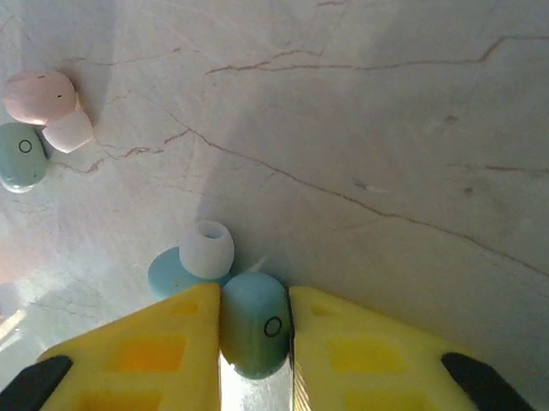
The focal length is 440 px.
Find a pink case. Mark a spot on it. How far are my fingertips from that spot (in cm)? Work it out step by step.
Where the fingertips would meet: pixel (256, 309), depth ≈ 9.3 cm
Pink case: pixel (37, 98), depth ≈ 11.1 cm
Forward = object depth − fingertip depth = 11.1 − 9.3 = 1.8 cm
Right of the fingertips ≈ -5.5 cm
Down from the fingertips ≈ -4.6 cm
Total distance = √(forward² + right² + down²) = √(1.8² + (-5.5)² + (-4.6)²) = 7.4 cm
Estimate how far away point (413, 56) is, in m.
0.06
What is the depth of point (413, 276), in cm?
7.4
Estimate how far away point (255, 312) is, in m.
0.08
